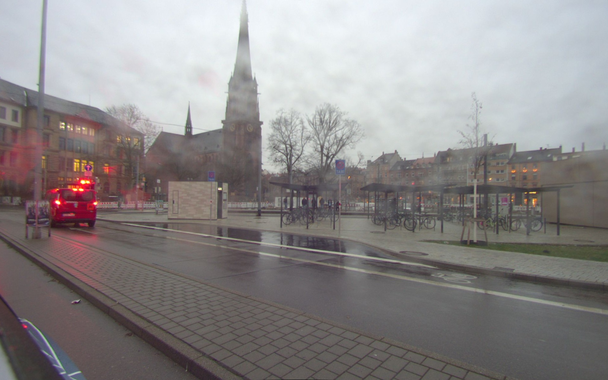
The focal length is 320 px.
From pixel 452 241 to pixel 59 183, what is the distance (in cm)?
8189

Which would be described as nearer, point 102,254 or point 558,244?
point 102,254

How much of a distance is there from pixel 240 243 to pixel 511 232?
14.8 metres

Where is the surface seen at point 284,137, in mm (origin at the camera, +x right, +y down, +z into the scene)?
(-3001, -10070, 64115)

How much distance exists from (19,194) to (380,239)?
70927mm

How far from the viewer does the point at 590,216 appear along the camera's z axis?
20.3m

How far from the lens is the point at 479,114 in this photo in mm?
12541

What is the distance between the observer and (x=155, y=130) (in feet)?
223

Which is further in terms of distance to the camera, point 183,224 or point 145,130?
point 145,130

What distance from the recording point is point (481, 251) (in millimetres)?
10116

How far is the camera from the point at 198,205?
2334 cm

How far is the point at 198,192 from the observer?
2336cm

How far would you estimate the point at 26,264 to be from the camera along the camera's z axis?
708cm

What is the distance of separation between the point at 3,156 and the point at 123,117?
889 inches

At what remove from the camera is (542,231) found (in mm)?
17863

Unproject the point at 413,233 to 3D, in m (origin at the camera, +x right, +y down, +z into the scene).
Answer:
(6.00, 2.25, 16.60)

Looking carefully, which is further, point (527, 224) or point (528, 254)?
point (527, 224)

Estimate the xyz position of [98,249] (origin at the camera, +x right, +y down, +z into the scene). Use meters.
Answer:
(-5.35, 1.55, 8.40)

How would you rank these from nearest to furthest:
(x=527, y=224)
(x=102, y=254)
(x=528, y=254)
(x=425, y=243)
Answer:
(x=102, y=254) < (x=528, y=254) < (x=425, y=243) < (x=527, y=224)

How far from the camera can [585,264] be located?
788cm

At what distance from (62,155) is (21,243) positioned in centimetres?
7563

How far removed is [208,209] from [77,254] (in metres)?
15.6

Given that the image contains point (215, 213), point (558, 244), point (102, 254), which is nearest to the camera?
point (102, 254)
